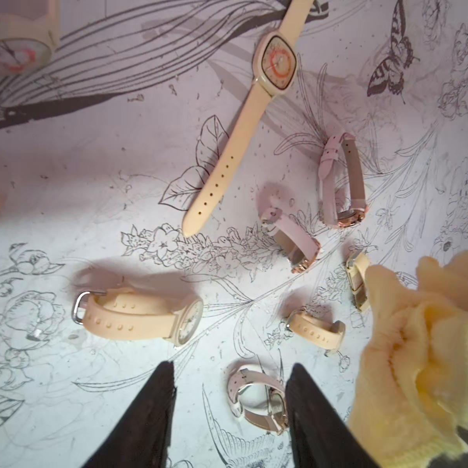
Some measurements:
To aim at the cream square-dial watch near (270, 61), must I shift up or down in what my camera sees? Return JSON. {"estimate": "up"}
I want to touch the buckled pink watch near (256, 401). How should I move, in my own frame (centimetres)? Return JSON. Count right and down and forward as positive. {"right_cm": 2.2, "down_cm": 16.0, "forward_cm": 9.0}
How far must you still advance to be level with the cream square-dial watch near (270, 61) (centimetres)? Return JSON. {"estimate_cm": 14.9}
